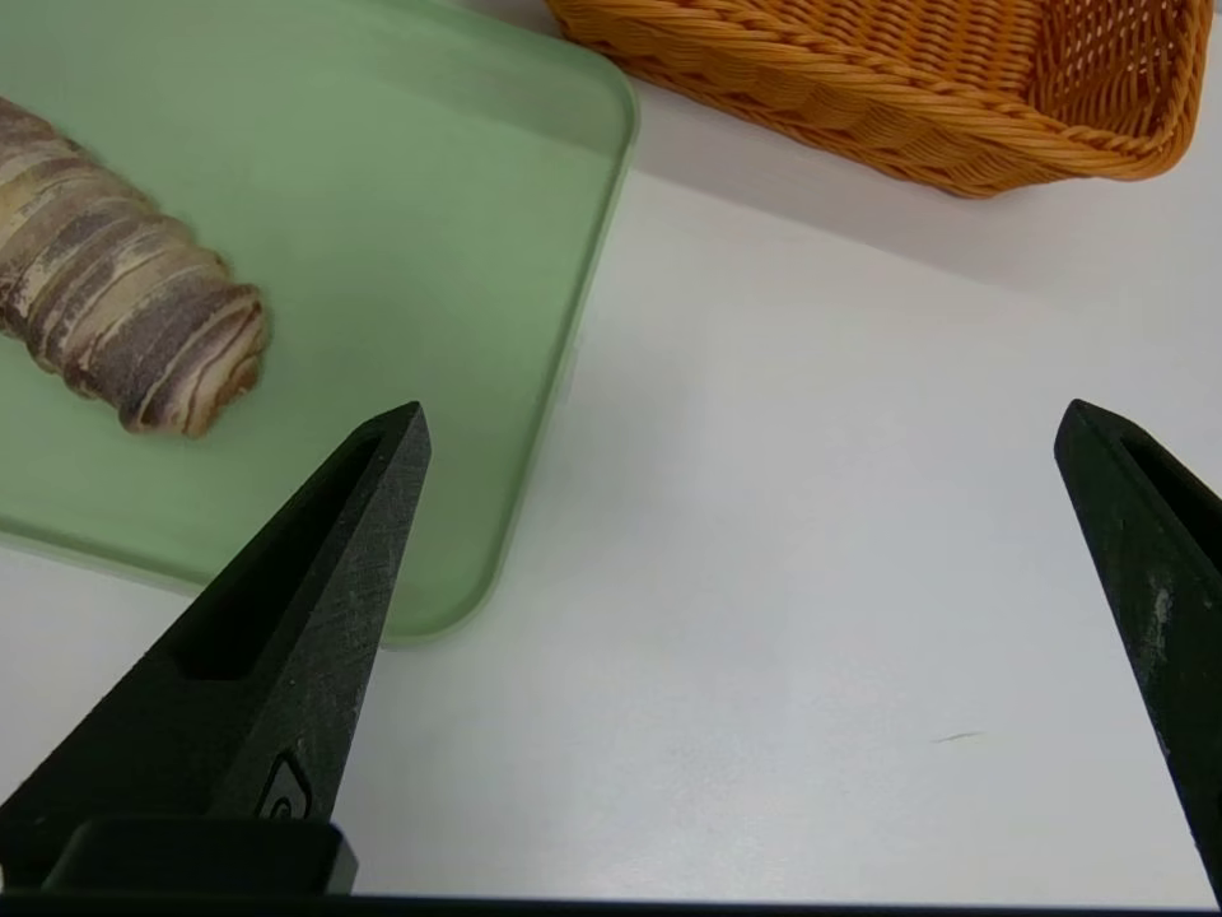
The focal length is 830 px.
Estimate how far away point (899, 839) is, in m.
0.32
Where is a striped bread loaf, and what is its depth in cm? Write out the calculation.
Pixel: (65, 260)
Opposite edges: (2, 330), (130, 184)
Span in the image = sqrt((130 - 2)**2 + (330 - 184)**2) = 194 px
True span ~ 6.8 cm
Distance = focal length * true span / span in the image = 830 * 6.8 / 194 = 29.1 cm
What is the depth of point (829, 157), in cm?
39.2
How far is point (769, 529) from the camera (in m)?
0.34
